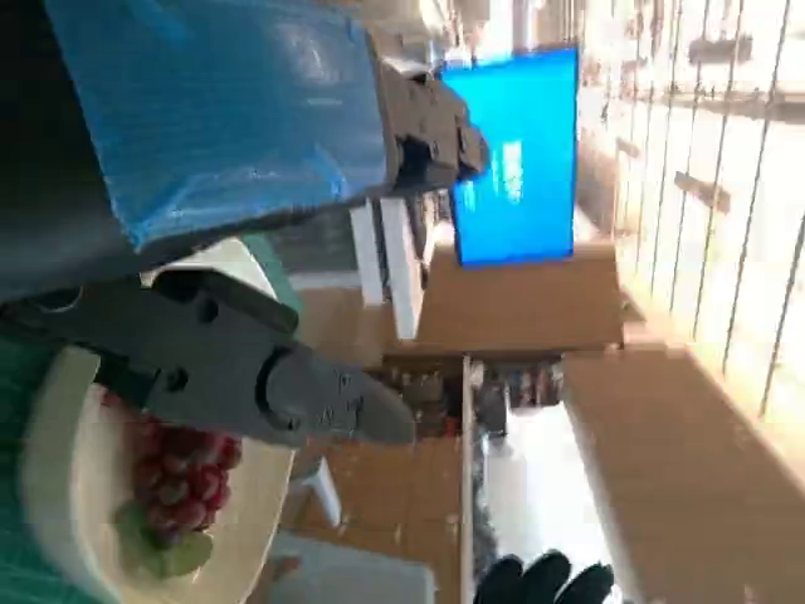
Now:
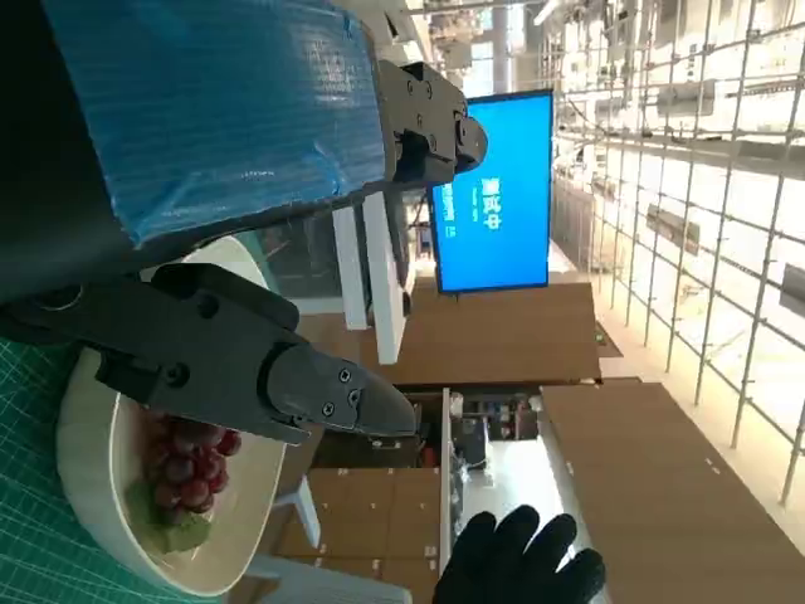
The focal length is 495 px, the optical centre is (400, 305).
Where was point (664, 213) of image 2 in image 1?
[693, 176]
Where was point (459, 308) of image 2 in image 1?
[479, 279]
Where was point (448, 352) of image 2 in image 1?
[468, 322]
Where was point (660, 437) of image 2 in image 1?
[686, 405]
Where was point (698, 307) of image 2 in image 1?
[728, 274]
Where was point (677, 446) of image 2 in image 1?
[703, 414]
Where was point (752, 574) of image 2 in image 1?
[780, 543]
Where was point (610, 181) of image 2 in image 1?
[636, 141]
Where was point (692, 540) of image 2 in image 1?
[717, 509]
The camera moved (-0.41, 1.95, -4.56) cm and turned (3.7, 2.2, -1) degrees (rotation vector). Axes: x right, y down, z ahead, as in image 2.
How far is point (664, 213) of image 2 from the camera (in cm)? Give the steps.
Same point in image 1: (693, 176)
Lens distortion: small
Without the rotation = (693, 176) rotated by (-3.7, -2.2, 1) degrees = (666, 217)
Disparity in y = 217 - 213 = 4 px, too small to triangulate
Depth ≈ 489.3 cm
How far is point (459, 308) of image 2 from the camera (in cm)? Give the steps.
Same point in image 1: (479, 279)
Lens distortion: small
Without the rotation = (479, 279) rotated by (-3.7, -2.2, 1) degrees = (460, 312)
Disparity in y = 312 - 308 = 4 px, too small to triangulate
Depth ≈ 463.9 cm
